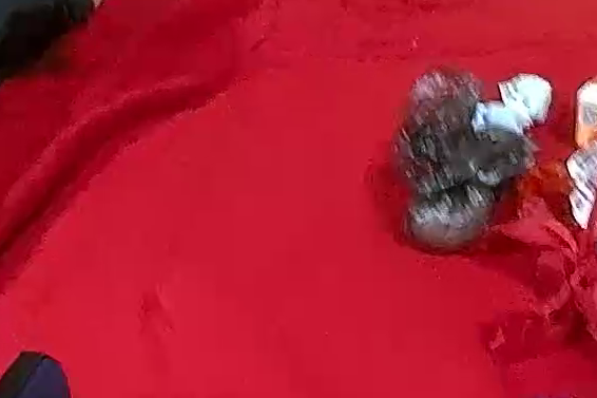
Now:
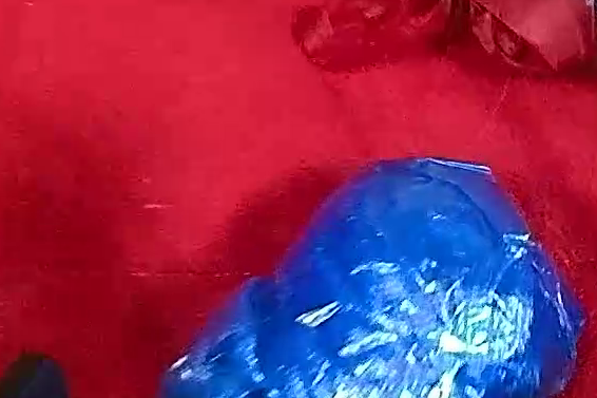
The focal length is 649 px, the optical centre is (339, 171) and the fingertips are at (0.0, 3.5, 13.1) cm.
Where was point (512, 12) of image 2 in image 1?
out of view
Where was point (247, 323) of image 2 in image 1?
out of view
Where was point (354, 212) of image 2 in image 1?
out of view
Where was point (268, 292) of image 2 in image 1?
out of view
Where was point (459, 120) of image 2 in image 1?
[579, 385]
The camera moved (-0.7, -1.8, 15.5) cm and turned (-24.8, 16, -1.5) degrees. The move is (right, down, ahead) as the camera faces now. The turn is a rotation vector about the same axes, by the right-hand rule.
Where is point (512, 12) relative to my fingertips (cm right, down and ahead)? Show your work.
In image 1: out of view, so can't triangulate
Depth by eye ≈ 19.7 cm
Right of the camera ≈ 5.5 cm
Down from the camera ≈ -5.1 cm
Offset = (right, down, depth) - fingertips = (5.5, -5.1, 19.7) - (0.0, 3.5, 13.1) = (5.5, -8.6, 6.6) cm
Between the fingers? no
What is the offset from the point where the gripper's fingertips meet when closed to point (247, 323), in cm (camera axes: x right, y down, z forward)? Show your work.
In image 1: out of view, so can't triangulate
Depth by eye ≈ 11.7 cm
Right of the camera = (x - centre x) * depth / focal length = (247 - 339) * 11.7 / 649 = -1.7 cm
Down from the camera = (y - centre y) * depth / focal length = (323 - 171) * 11.7 / 649 = 2.7 cm
Offset = (right, down, depth) - fingertips = (-1.7, 2.7, 11.7) - (0.0, 3.5, 13.1) = (-1.7, -0.8, -1.4) cm
Between the fingers? yes
